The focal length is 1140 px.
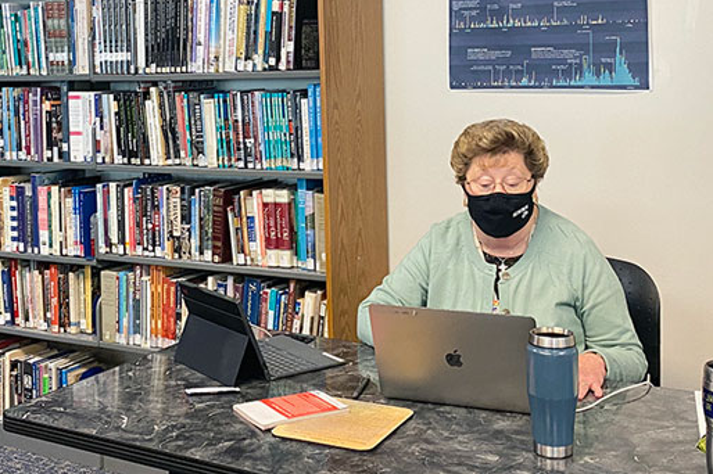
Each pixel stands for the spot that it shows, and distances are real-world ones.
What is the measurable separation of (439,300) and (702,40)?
1.13 metres

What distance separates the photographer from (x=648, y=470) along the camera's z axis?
1854 mm

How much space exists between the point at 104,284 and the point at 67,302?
22 centimetres

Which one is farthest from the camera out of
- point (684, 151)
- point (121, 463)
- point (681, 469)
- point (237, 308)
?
point (121, 463)

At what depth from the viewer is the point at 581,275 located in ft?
8.52

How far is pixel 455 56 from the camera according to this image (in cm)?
356

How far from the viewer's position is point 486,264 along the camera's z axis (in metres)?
2.67

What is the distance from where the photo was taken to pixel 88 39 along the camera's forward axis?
392 cm

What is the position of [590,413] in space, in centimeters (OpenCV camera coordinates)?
(43, 33, 215)

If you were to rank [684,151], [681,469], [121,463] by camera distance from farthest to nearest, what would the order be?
[121,463] > [684,151] > [681,469]

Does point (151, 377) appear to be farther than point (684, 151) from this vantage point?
No

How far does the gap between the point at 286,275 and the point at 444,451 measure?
174cm

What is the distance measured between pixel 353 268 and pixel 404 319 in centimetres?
149

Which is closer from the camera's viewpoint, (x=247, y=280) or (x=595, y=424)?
(x=595, y=424)

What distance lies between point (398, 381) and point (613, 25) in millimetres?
1549

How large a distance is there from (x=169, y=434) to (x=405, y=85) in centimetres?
190

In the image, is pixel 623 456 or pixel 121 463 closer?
pixel 623 456

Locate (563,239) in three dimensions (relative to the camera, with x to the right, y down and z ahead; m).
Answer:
(0.47, 0.00, 2.64)

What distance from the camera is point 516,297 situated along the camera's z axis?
104 inches

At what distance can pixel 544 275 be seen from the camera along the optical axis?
8.58 ft

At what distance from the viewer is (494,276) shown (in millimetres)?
2662

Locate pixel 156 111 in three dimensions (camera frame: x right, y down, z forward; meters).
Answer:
(-0.68, -0.42, 3.80)

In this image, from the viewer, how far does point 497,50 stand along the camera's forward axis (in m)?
3.48
